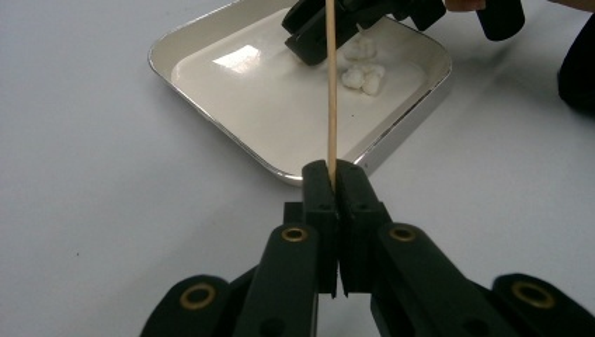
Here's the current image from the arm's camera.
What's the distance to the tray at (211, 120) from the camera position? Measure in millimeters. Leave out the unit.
156
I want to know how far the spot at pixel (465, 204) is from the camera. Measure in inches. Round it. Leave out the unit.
6
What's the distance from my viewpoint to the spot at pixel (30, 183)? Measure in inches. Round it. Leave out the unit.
6
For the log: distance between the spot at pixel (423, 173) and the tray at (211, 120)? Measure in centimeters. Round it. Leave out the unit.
12
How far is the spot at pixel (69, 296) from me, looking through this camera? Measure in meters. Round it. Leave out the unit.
0.12
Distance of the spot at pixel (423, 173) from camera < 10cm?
No
